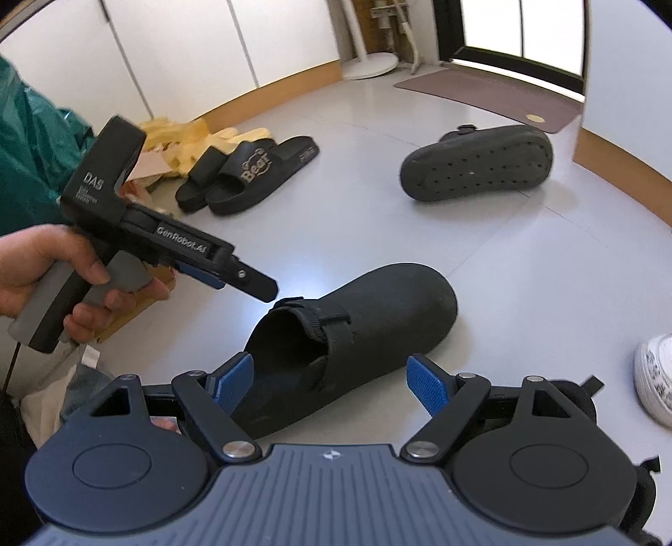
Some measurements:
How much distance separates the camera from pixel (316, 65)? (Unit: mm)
959 mm.
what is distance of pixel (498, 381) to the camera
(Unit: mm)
284 mm.
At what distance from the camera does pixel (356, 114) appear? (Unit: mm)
778 mm.
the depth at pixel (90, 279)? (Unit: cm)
16.4 cm.
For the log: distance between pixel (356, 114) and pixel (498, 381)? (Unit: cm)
76.3 cm.
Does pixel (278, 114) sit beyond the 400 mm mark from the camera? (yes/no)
Yes.
